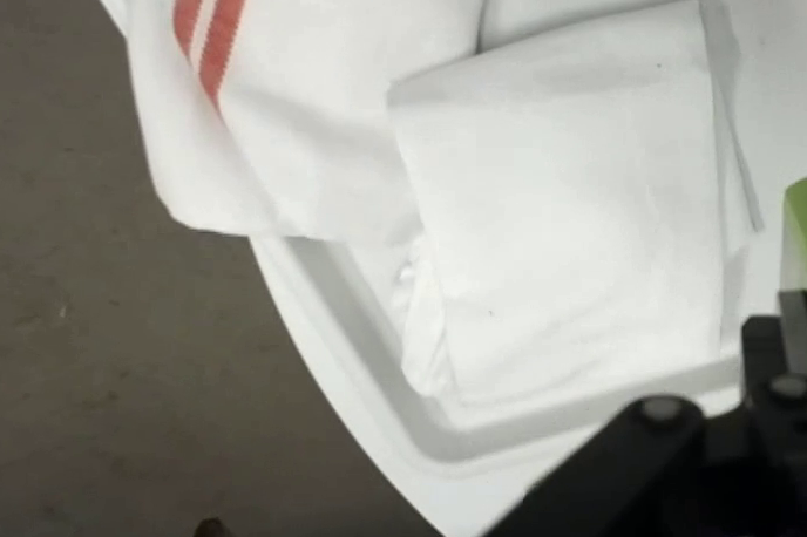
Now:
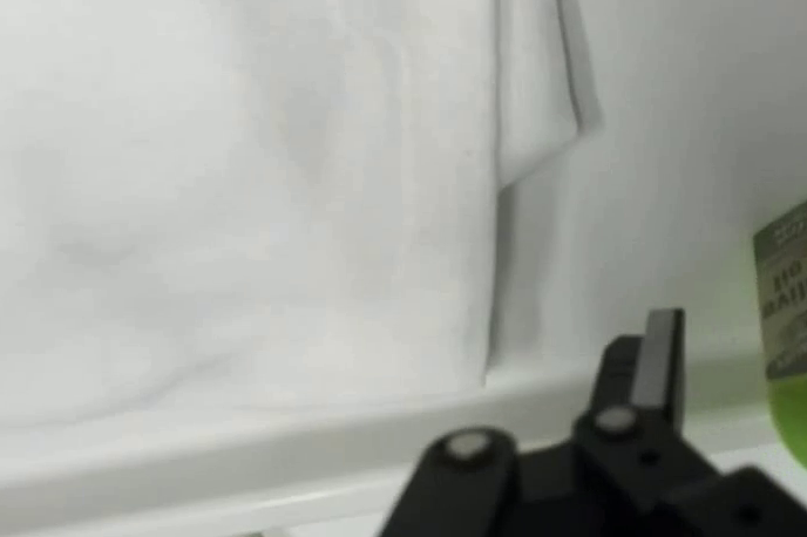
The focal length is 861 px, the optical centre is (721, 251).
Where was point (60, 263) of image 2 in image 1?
[539, 328]
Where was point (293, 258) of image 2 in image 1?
[634, 311]
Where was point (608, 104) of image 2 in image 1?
[767, 219]
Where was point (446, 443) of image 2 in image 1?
on the gripper
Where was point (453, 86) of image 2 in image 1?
[703, 228]
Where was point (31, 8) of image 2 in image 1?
[532, 228]
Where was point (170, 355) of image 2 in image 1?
[578, 360]
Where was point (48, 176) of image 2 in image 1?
[537, 293]
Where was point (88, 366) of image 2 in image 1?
[544, 370]
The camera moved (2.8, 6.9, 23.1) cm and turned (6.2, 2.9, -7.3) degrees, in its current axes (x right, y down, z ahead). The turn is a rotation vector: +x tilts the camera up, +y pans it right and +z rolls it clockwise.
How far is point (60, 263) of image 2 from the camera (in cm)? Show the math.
In image 1: (539, 328)
Lens distortion: small
With the camera's turn undone = (539, 328) rotated by (-6.2, -2.9, 7.3) degrees = (475, 397)
Parallax in x = 475 − 60 = 415 px
Pixels from centre = 475 − 721 = -246 px
Depth = (focal length × move right − pixels from centre × move ahead) / parallax = (861 × 2.8 − (-246) × 23.1) / 415 = (2410.8 − (-5682.6)) / 415 = 8093.4 / 415 = 19.5 cm
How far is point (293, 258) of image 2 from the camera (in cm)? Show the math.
In image 1: (634, 311)
Lens distortion: small
With the camera's turn undone = (634, 311) rotated by (-6.2, -2.9, 7.3) degrees = (575, 392)
Parallax in x = 575 − 293 = 282 px
Pixels from centre = 575 − 721 = -146 px
Depth = (focal length × move right − pixels from centre × move ahead) / parallax = (861 × 2.8 − (-146) × 23.1) / 282 = (2410.8 − (-3372.6)) / 282 = 5783.4 / 282 = 20.5 cm
